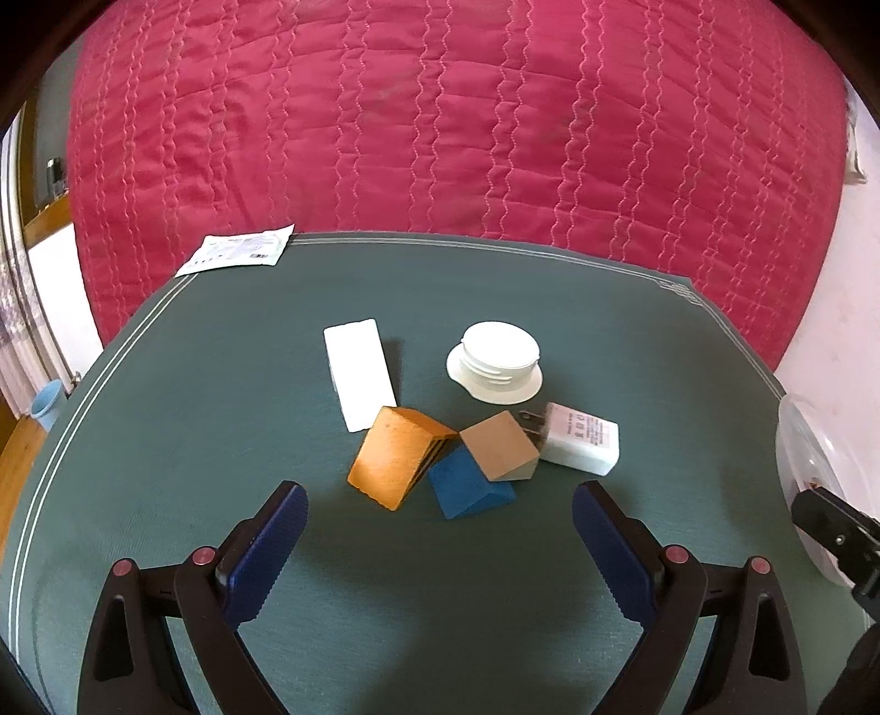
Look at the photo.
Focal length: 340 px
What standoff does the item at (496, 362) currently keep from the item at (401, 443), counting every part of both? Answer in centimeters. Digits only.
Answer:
5.1
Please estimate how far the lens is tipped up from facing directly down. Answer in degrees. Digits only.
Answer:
51
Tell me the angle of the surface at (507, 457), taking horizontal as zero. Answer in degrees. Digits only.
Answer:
11
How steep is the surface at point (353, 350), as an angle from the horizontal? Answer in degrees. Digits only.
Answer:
46
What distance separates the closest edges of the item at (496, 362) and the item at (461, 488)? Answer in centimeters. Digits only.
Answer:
5.6
